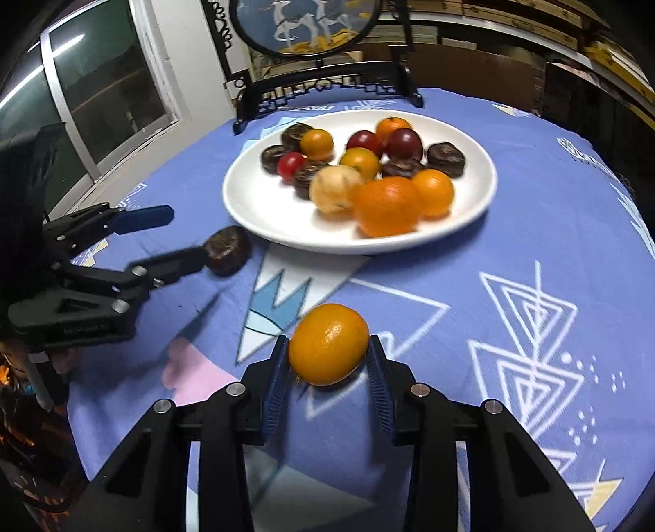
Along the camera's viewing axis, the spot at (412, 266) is 16.2 cm out.
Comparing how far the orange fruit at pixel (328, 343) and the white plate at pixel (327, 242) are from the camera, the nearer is the orange fruit.
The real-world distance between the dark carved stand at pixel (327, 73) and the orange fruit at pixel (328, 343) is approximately 53.7 cm.
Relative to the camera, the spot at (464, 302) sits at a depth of 13.9 cm.
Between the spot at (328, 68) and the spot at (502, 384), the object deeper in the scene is the spot at (328, 68).
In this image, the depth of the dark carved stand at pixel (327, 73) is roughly 39.5 cm.
